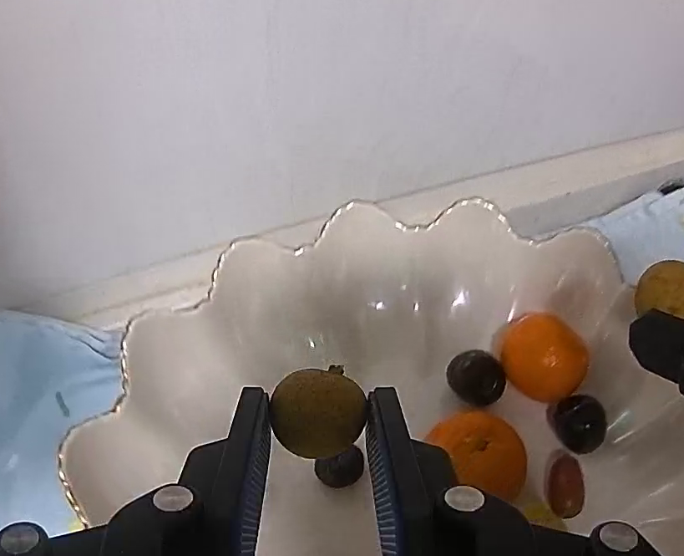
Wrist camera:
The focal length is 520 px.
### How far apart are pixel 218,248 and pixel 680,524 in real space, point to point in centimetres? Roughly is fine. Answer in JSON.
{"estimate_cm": 26}

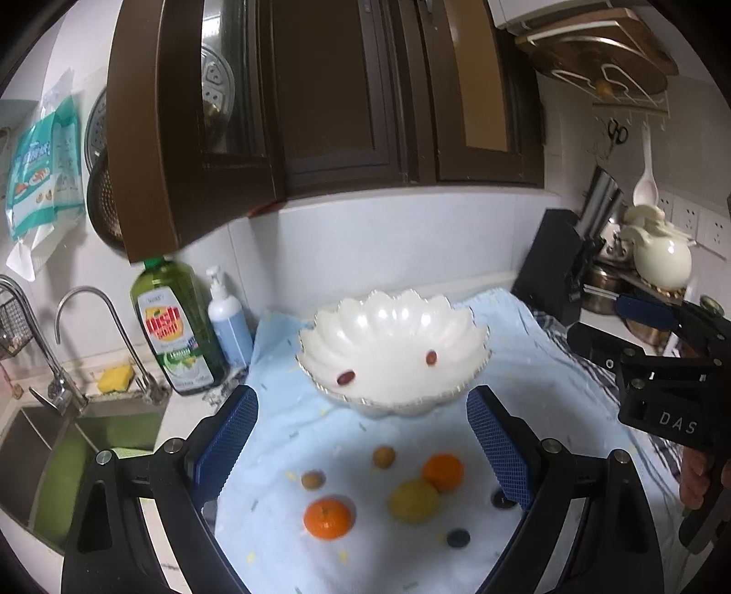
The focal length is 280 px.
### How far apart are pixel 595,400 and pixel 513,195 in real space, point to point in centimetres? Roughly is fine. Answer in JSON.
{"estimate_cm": 46}

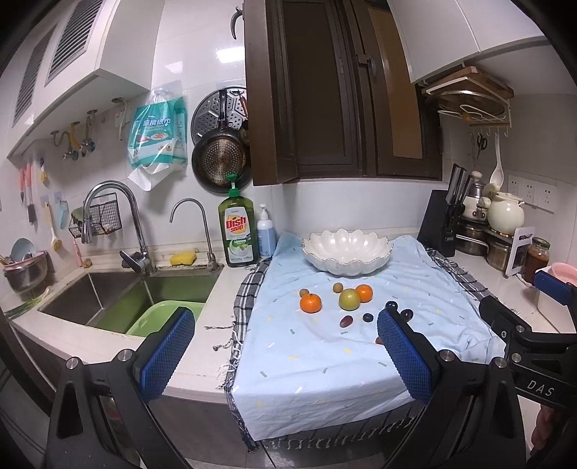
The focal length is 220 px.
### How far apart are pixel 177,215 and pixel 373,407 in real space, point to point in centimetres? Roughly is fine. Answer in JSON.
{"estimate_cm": 85}

